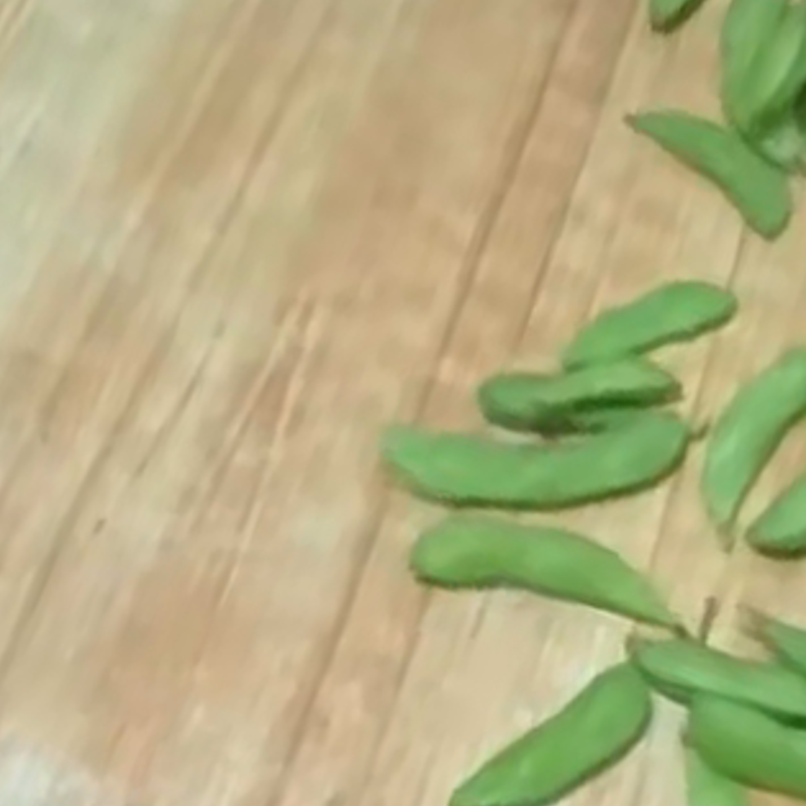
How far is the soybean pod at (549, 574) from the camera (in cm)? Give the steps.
Edge pixels: (411, 565), (677, 616)
Actual size ≈ 5.0 cm
Size in the image = √((677 − 411)² + (616 − 565)²) = 271 px
Focal length ≈ 1810 px
Depth = focal length × actual size / size in the image = 1810 × 5.0 / 271 = 33.4 cm
